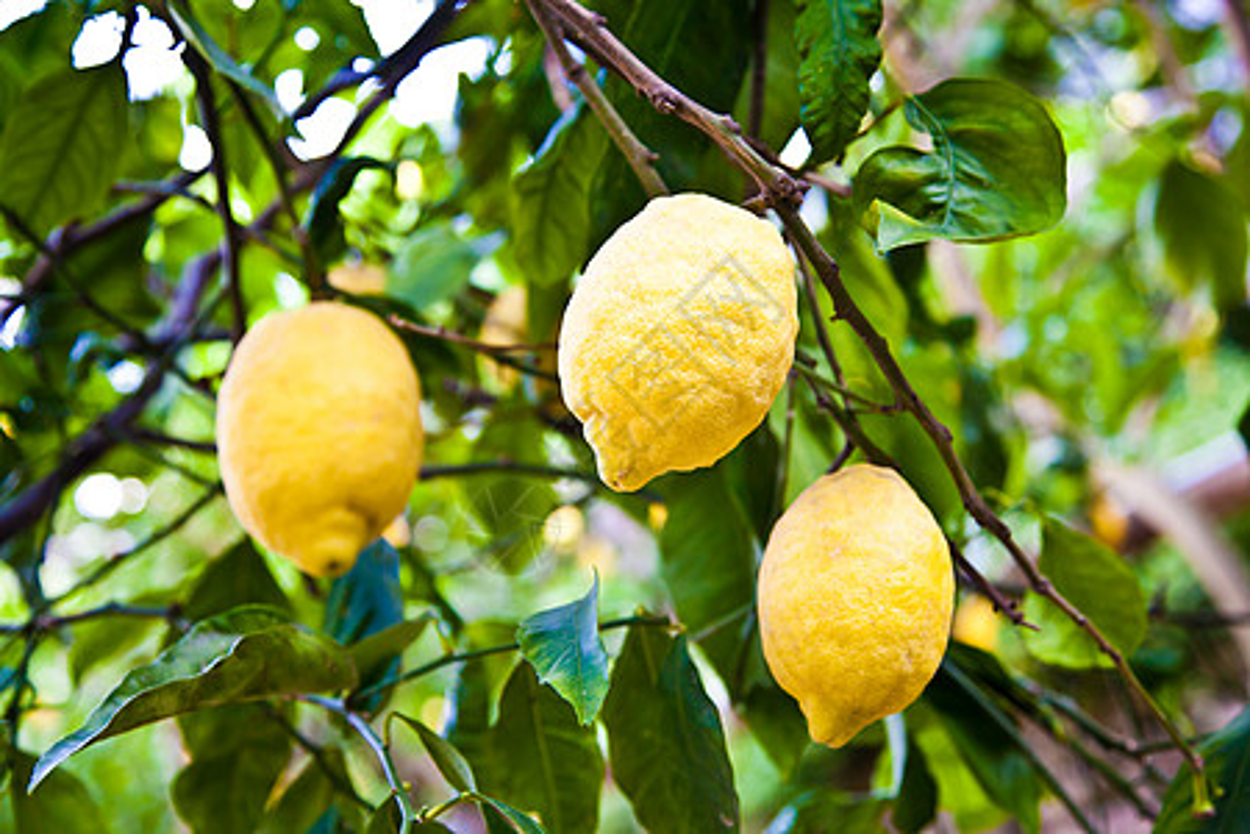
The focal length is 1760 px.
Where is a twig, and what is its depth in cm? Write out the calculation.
Pixel: (493, 651)
Endpoints: (354, 693), (668, 618)
Span in the image = √((668 - 354)² + (693 - 618)²) = 323 px
True span ≈ 11.6 cm
Depth = focal length × true span / span in the image = 1760 × 11.6 / 323 = 63.2 cm
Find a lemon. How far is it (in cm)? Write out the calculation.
Pixel: (679, 337)
Endpoints: (615, 487), (734, 207)
Span in the image = √((734 - 615)² + (487 - 207)²) = 304 px
True span ≈ 8.6 cm
Depth = focal length × true span / span in the image = 1760 × 8.6 / 304 = 49.8 cm
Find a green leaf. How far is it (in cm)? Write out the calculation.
Pixel: (212, 676)
Endpoints: (34, 771), (326, 640)
Span in the image = √((326 - 34)² + (771 - 640)²) = 320 px
True span ≈ 10.5 cm
Depth = focal length × true span / span in the image = 1760 × 10.5 / 320 = 57.8 cm
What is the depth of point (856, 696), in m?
0.525
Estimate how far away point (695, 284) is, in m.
0.497
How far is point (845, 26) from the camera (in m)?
0.560
